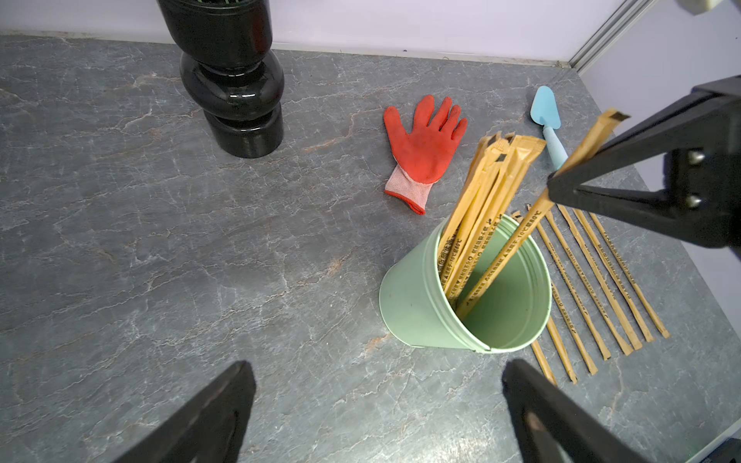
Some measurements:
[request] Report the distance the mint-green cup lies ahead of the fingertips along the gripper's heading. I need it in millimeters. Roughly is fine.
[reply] 120 mm
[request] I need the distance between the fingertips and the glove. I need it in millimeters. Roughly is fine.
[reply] 375 mm
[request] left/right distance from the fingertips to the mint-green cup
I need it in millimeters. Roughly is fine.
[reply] 127 mm right
